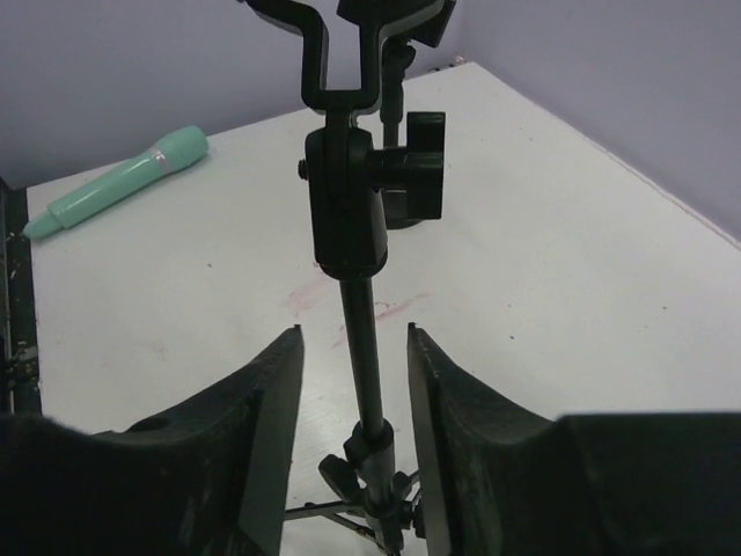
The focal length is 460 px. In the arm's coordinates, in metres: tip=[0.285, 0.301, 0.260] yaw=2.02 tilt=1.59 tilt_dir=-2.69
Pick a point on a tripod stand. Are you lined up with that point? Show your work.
Tripod stand: at (351, 174)
Going straight down, the gripper lands at: (356, 372)
Offset right in the image ~ -0.001 m
Offset up in the image ~ 0.017 m
Image right, in the arm's axes = (cos(yaw), sin(yaw)) = (cos(2.02), sin(2.02)) = (-0.434, 0.901)
Image up, in the arm's axes = (-sin(yaw), cos(yaw)) = (-0.901, -0.434)
Move = offset right * image right + offset up * image up = -0.001 * (-0.434, 0.901) + 0.017 * (-0.901, -0.434) = (-0.015, -0.008) m
Target = tip + move = (0.285, 0.301) + (-0.015, -0.008) = (0.270, 0.293) m
Length of the move = sqrt((-0.015)**2 + (-0.008)**2) = 0.017 m
Lined up (within 0.02 m)? 0.017 < 0.02, so yes
